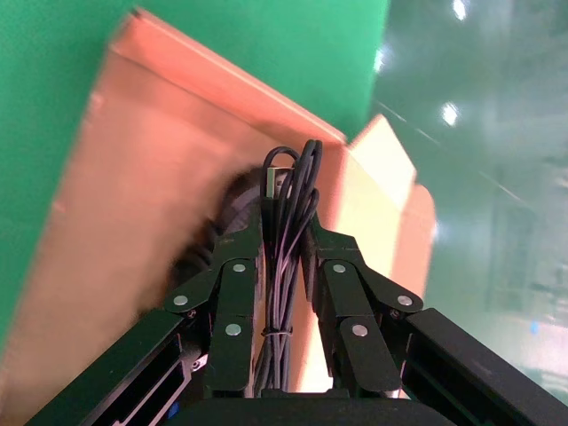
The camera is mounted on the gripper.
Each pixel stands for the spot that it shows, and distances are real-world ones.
the spot at pixel (366, 367) to the spot at pixel (301, 72) dist	305 millimetres.
the spot at pixel (275, 285) to the spot at pixel (478, 392) straight line	77 millimetres.
range to the spot at pixel (363, 54)	395 millimetres.
